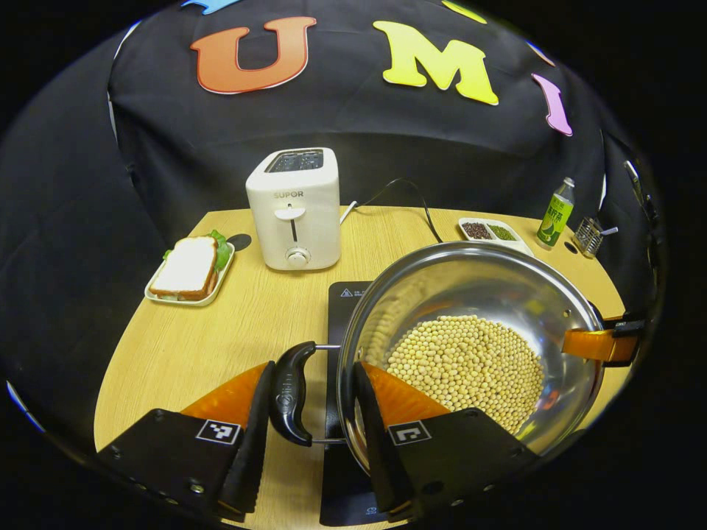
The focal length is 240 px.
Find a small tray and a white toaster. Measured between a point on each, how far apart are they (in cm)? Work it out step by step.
Small tray: at (152, 297), depth ≈ 29.6 cm
White toaster: at (292, 190), depth ≈ 25.2 cm
Offset across the image ≈ 27.6 cm
Depth offset = 29.6 − 25.2 = 4.4 cm
Distance = √(offset across the image² + depth offset²) = √(27.6² + 4.4²) = 27.9 cm
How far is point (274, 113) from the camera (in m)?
0.397
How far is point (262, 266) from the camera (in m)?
0.359
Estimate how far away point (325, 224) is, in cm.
29.3
